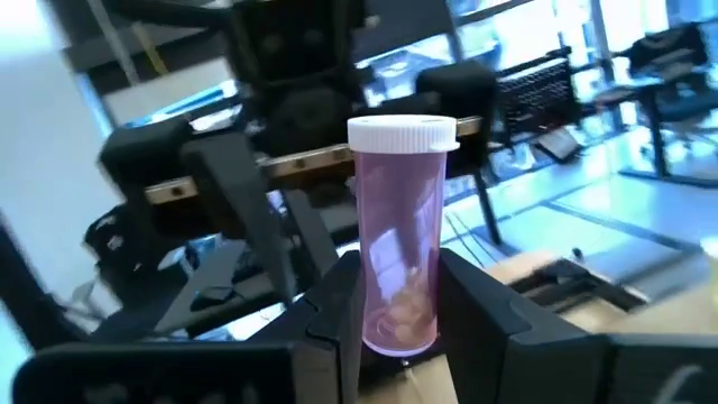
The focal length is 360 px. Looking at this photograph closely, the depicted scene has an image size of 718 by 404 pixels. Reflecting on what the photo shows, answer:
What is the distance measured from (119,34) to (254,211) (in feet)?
12.219

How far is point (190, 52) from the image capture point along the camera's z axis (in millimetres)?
3133

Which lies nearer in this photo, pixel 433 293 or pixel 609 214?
pixel 433 293

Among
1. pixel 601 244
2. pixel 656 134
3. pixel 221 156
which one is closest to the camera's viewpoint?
pixel 221 156

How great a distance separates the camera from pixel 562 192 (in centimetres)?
301.1

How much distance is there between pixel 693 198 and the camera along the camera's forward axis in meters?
2.275

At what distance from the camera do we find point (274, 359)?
1.37 inches

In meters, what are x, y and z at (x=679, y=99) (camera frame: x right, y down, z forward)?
(2.303, -0.757, 2.645)

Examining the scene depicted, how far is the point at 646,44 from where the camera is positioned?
264.7cm

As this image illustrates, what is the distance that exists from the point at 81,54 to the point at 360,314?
12.574ft

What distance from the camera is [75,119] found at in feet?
9.016

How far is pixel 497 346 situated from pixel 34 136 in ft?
11.370

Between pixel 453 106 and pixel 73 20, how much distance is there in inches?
149.81

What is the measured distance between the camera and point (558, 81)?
203.7 cm

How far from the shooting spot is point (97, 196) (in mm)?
2768

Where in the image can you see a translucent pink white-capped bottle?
(401,229)

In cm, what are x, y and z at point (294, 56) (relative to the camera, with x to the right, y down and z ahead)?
(-3.5, -7.1, 17.7)

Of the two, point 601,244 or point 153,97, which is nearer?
point 601,244
